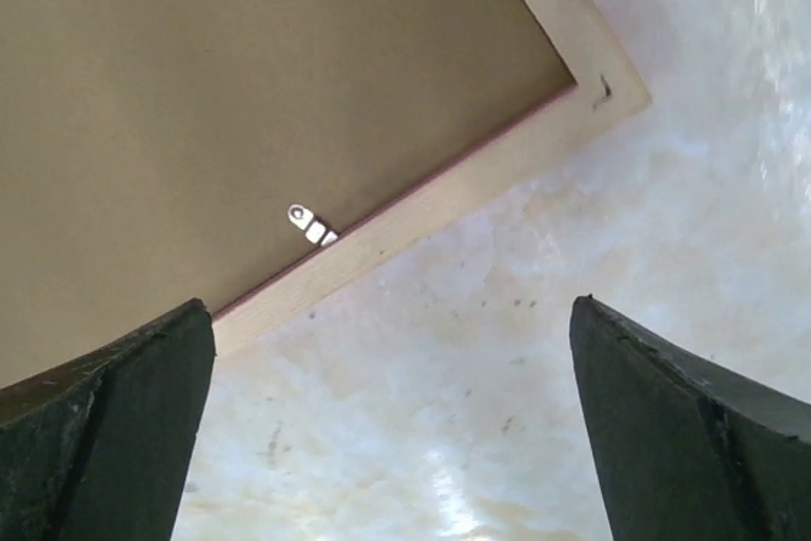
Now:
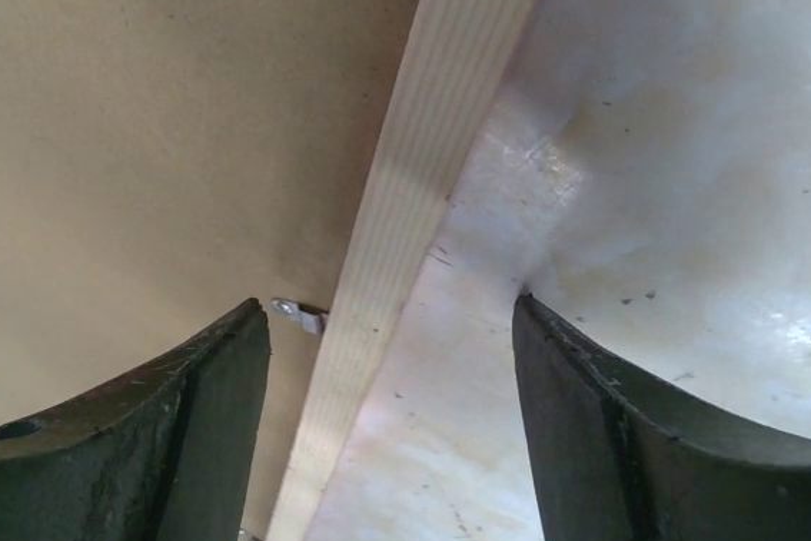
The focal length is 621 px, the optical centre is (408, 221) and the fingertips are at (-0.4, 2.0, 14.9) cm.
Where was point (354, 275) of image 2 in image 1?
[383, 222]
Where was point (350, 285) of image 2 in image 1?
[376, 226]
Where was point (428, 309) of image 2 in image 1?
[391, 262]
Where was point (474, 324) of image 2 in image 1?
[413, 283]
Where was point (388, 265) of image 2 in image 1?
[404, 226]
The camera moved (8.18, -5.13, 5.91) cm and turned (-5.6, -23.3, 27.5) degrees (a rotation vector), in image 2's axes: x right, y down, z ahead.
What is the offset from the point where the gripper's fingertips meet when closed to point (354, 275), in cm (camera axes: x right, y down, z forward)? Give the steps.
In image 1: (383, 222)
Lens distortion: small
With the camera's turn undone = (383, 222) rotated by (5.6, 23.3, -27.5) degrees = (625, 110)
Parallax in x = 625 − 354 = 271 px
Pixels from centre = 625 − 408 = 217 px
Depth = (focal length × move right − pixels from centre × move ahead) / parallax = (621 × 8.18 − 217 × 5.91) / 271 = (5079.78 − 1282.47) / 271 = 3797.31 / 271 = 14.0 cm
Right of the camera = (x − centre x) × depth / focal length = (354 − 408) × 14.0 / 621 = -1.2 cm
Down from the camera = (y − centre y) × depth / focal length = (275 − 221) × 14.0 / 621 = 1.2 cm
Offset = (right, down, depth) − fingertips = (-1.2, 1.2, 14.0) − (-0.4, 2.0, 14.9) = (-0.8, -0.8, -0.9) cm
Between the fingers? maybe
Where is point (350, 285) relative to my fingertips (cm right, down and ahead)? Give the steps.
In image 1: (376, 226)
Lens distortion: small
With the camera's turn undone = (376, 226) rotated by (5.6, 23.3, -27.5) degrees = (620, 117)
Parallax in x = 620 − 350 = 270 px
Pixels from centre = 620 − 408 = 212 px
Depth = (focal length × move right − pixels from centre × move ahead) / parallax = (621 × 8.18 − 212 × 5.91) / 270 = (5079.78 − 1252.92) / 270 = 3826.86 / 270 = 14.2 cm
Right of the camera = (x − centre x) × depth / focal length = (350 − 408) × 14.2 / 621 = -1.3 cm
Down from the camera = (y − centre y) × depth / focal length = (285 − 221) × 14.2 / 621 = 1.5 cm
Offset = (right, down, depth) − fingertips = (-1.3, 1.5, 14.2) − (-0.4, 2.0, 14.9) = (-0.9, -0.5, -0.7) cm
Between the fingers? yes
